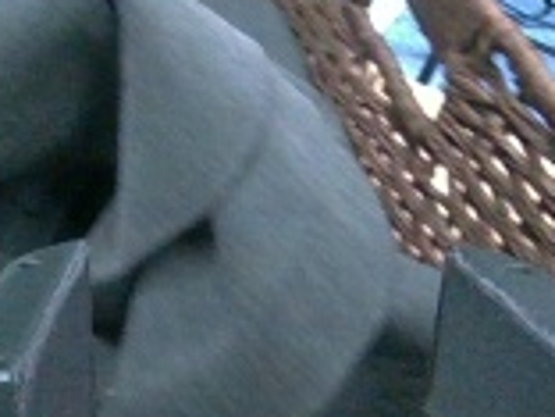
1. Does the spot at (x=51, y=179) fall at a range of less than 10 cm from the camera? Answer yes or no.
no
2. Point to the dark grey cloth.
(x=23, y=183)
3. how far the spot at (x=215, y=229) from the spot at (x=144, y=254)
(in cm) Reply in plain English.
Straight-line distance, the spot at (x=215, y=229) to the spot at (x=144, y=254): 1.8 cm.
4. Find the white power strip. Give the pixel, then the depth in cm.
I can't spot any white power strip.
